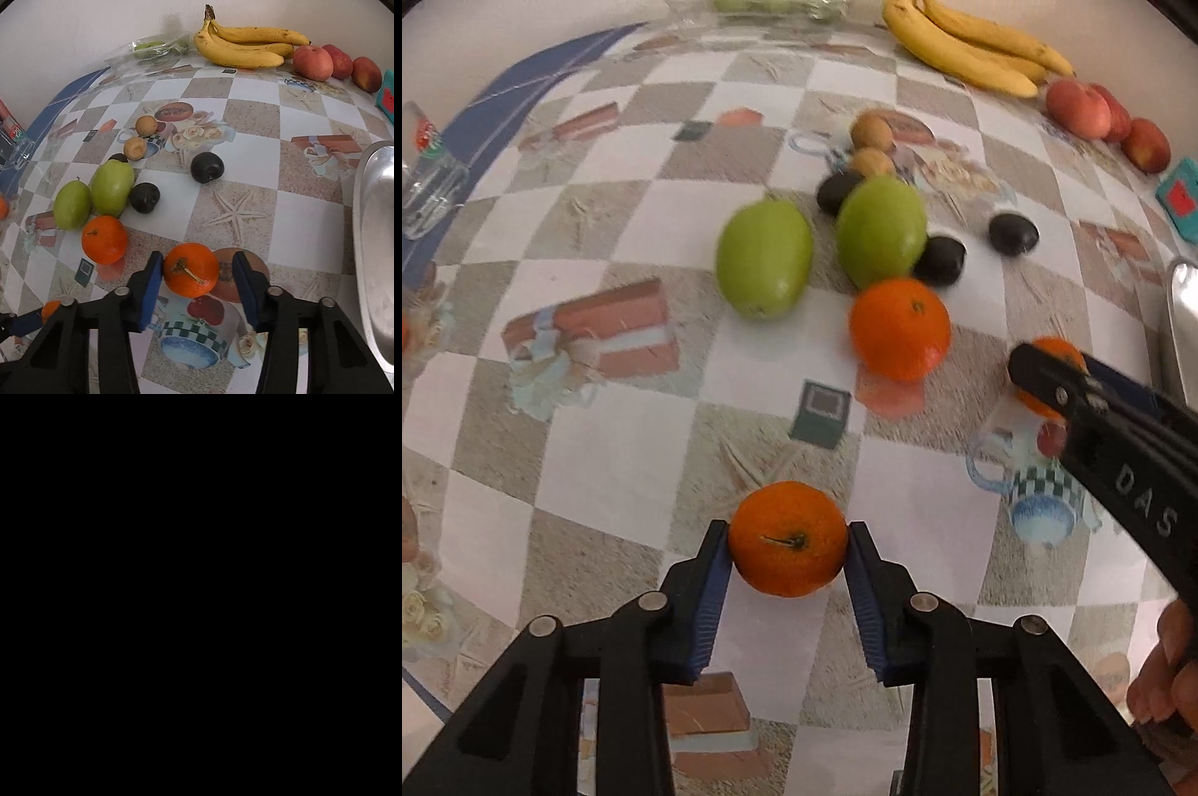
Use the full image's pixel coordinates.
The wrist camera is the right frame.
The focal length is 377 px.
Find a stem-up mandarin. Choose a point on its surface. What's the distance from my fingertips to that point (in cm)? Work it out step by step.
Where the fingertips would meet: at (782, 529), depth ≈ 13.1 cm
Stem-up mandarin: at (788, 563), depth ≈ 9.5 cm
Forward = object depth − fingertip depth = 9.5 − 13.1 = -3.6 cm
Right of the fingertips ≈ 0.1 cm
Down from the fingertips ≈ 0.0 cm
Straight-line distance = √(forward² + right² + down²) = √((-3.6)² + 0.1² + 0.0²) = 3.6 cm
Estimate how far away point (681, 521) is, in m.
0.140
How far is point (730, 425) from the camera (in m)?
0.146
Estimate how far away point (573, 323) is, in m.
0.154
